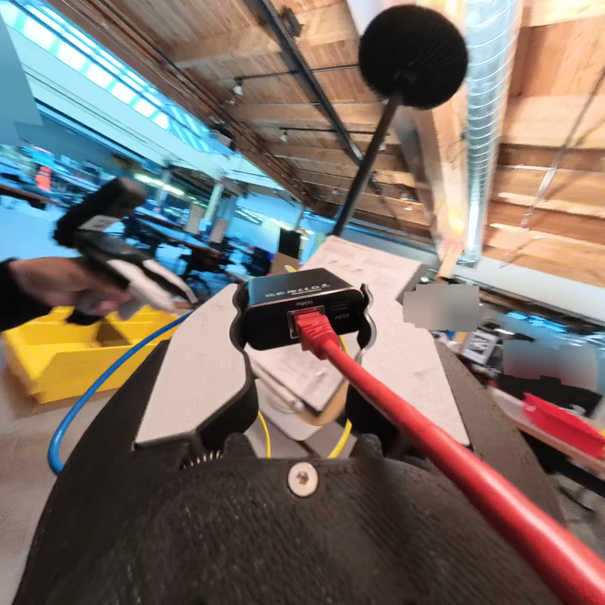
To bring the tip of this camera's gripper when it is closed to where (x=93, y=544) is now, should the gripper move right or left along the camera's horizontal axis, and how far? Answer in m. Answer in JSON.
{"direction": "left", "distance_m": 0.037}

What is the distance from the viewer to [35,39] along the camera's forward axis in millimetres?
4007

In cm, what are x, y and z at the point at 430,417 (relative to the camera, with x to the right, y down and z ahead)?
(3.3, 2.9, 6.5)

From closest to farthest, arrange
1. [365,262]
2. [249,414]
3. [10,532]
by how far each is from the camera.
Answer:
[249,414] < [10,532] < [365,262]

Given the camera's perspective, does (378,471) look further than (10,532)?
No

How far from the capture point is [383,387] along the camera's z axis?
0.068m

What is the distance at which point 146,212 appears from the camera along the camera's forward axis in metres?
4.174

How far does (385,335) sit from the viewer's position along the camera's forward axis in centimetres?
9.2

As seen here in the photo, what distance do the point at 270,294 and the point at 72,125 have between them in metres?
7.035

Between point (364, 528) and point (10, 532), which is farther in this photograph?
point (10, 532)

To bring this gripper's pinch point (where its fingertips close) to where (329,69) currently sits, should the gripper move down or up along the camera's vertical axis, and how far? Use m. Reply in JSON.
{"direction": "up", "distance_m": 2.898}

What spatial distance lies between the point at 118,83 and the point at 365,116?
4697 mm

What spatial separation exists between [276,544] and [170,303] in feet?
1.050

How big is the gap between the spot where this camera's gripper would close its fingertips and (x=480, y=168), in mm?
3366

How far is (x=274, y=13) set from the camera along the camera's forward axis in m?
2.278

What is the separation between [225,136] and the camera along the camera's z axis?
4.938 meters

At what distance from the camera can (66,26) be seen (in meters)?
3.980

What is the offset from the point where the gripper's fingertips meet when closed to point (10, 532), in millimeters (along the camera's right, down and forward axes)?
(-300, 244, 116)

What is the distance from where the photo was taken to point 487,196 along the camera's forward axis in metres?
3.198

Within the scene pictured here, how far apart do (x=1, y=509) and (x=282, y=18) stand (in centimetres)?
395.3

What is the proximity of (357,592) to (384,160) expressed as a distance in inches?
212.68

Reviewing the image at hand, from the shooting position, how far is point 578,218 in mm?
3990

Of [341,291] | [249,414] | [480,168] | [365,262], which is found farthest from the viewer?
[480,168]

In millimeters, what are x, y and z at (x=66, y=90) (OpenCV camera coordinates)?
(-4115, -3692, 4429)

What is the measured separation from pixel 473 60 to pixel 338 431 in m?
2.271

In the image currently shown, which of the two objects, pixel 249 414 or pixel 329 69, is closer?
pixel 249 414

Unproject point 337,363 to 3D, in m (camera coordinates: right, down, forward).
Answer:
(0.012, 0.020, 0.085)
